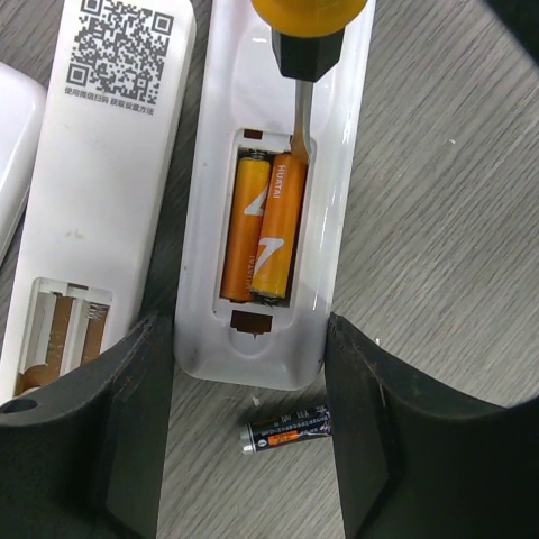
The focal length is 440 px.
the dark battery seen at column 309, row 423 lateral side:
right
Euclidean distance to the slim orange battery seen at column 254, row 168 from fingertips:
0.05 meters
L/R of the QR code w.r.t. gripper:
left
fingertip plane to the QR code:
0.05 meters
the dark battery seen at column 309, row 423 camera depth:
0.16 meters
